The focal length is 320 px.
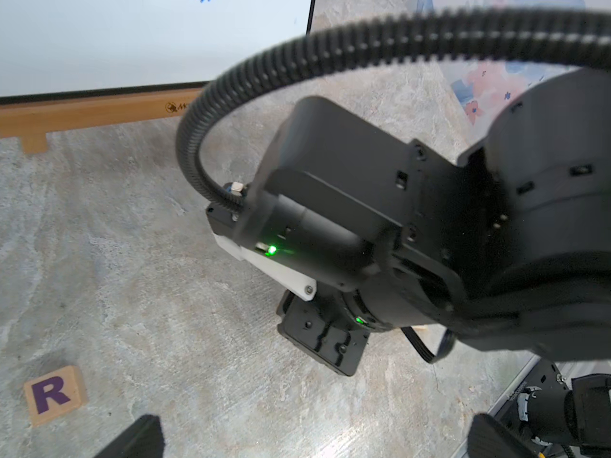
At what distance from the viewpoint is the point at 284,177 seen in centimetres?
11.2

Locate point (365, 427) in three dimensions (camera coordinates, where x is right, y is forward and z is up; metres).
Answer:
(0.067, 0.343, -0.206)

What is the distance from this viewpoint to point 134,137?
0.36 m

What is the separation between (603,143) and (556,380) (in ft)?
1.78

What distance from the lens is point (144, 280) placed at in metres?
0.31

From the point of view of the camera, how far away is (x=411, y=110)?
0.58 metres

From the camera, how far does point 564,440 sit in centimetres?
37.9

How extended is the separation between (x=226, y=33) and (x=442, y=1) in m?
0.58

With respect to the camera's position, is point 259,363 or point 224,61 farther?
point 224,61

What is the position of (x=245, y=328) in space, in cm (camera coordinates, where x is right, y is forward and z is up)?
(-6.2, 33.2, -9.8)

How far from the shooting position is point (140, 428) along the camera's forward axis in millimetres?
84

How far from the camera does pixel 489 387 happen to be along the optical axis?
1.418 feet

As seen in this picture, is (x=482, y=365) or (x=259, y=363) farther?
(x=482, y=365)

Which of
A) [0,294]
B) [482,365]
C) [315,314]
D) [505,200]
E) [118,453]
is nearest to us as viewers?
[118,453]

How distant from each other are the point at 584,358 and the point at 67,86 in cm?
38.5

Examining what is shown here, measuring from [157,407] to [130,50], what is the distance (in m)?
0.30

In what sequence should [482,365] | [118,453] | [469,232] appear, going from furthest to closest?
1. [482,365]
2. [469,232]
3. [118,453]

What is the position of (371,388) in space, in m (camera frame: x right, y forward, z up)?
(0.077, 0.363, -0.174)

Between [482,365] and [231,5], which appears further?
[482,365]

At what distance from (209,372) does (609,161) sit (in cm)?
31.5

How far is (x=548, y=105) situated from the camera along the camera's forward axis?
11.1cm

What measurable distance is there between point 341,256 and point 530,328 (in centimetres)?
6.9

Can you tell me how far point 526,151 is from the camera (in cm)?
10.9
